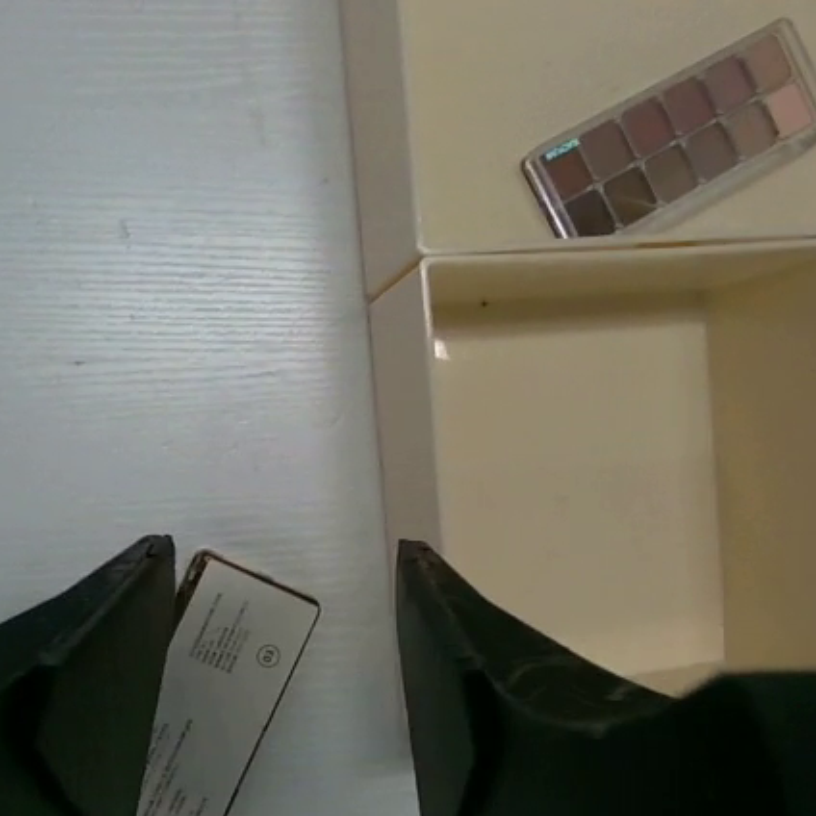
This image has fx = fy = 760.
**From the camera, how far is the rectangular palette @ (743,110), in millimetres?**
Maybe 307 mm.

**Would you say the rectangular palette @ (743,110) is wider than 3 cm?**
yes

